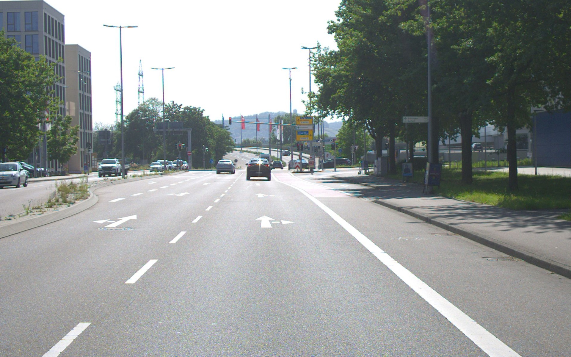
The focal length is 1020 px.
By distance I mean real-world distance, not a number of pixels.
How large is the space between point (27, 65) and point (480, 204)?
46028mm

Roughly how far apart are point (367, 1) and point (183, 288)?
44.8m

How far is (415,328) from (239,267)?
18.2ft

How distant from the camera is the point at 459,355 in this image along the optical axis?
806 centimetres

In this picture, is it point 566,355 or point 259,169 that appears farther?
point 259,169

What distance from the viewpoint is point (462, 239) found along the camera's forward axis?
19.5m

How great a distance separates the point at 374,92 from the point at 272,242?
42.1m

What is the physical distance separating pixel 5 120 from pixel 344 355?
72461 millimetres

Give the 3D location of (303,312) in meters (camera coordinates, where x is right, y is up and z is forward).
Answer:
(0.20, -1.39, 10.33)

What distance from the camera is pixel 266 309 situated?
10.5m

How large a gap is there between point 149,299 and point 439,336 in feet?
11.9

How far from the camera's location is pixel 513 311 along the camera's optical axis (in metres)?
10.5

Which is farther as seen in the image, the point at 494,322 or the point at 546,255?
the point at 546,255

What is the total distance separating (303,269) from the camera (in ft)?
47.0

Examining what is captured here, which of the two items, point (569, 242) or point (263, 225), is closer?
point (569, 242)

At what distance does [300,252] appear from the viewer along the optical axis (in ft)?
55.3

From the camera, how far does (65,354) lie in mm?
8044

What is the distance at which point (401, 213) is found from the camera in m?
28.3

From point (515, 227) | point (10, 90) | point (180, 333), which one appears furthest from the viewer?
point (10, 90)

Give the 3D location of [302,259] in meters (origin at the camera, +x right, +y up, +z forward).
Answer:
(0.29, -1.30, 15.76)

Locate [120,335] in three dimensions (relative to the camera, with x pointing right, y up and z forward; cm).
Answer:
(-143, -140, 893)

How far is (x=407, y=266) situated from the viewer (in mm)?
14783

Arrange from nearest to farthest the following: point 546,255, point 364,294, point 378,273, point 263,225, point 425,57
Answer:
point 364,294 < point 378,273 < point 546,255 < point 263,225 < point 425,57
